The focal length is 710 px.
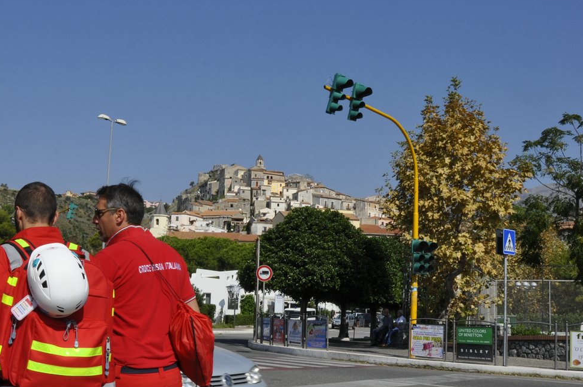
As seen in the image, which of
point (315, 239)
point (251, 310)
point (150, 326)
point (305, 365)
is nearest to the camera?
point (150, 326)

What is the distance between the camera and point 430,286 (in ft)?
84.9

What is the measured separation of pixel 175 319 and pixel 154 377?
1.07ft

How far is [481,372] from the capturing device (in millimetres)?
18964

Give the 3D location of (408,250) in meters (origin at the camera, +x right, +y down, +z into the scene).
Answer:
(4.31, 2.13, 26.91)

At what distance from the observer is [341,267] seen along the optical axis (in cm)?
3621

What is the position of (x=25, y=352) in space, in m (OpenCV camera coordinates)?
(-1.09, 0.65, 2.82)

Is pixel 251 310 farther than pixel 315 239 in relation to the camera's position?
Yes

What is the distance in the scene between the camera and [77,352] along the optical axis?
2891mm

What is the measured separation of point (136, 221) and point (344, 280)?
33012mm

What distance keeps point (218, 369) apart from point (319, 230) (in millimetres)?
30135

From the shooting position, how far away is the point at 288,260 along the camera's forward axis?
120ft

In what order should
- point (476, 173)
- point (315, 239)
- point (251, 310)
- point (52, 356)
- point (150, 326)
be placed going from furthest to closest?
1. point (251, 310)
2. point (315, 239)
3. point (476, 173)
4. point (150, 326)
5. point (52, 356)

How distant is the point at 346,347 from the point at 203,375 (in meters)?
26.3

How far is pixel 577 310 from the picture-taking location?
966 inches

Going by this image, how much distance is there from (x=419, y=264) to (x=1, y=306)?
17.8 metres

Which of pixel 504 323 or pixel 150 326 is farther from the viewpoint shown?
pixel 504 323

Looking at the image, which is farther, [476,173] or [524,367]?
[476,173]

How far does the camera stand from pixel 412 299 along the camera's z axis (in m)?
21.5

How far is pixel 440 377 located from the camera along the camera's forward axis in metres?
16.0

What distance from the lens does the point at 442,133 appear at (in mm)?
25361

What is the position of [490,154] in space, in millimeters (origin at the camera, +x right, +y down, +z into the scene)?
(6817, -1321, 25381)

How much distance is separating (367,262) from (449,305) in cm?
1190
